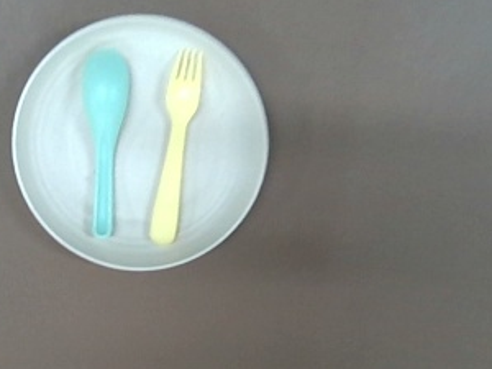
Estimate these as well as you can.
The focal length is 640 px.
Q1. the plate broader than 300 mm
A: No
B: Yes
A1. A

Q2. From where this photo was taken, how far away is the plate?
A: 119 mm
B: 247 mm
C: 513 mm
D: 1066 mm
A2. C

